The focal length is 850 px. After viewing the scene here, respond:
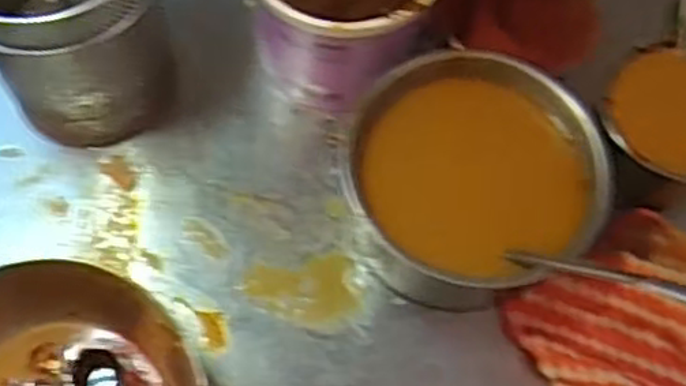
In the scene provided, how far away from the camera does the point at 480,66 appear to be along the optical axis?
648mm

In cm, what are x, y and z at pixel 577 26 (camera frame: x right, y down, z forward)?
(17.9, -12.9, 68.6)

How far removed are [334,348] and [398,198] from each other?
0.165 m

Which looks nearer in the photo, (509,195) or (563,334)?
(563,334)

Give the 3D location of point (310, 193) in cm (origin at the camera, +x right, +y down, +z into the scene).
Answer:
(-2.7, 0.0, 70.0)

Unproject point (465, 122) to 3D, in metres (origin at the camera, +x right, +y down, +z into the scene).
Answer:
(0.099, -0.059, 0.721)

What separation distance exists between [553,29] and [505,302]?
21.7 cm

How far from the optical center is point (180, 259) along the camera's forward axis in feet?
2.178

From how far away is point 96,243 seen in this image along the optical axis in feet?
2.155

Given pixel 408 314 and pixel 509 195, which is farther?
pixel 509 195

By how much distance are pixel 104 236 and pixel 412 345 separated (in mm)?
251

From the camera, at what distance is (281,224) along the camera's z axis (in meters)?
0.687

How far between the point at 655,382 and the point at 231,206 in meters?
0.332

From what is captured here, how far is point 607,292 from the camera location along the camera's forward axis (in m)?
0.638

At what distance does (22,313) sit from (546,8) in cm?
46.4

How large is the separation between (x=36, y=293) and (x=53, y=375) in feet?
0.251

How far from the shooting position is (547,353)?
2.060 ft

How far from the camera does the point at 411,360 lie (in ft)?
2.110

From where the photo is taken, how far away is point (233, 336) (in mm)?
647

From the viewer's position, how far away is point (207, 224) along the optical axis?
681mm
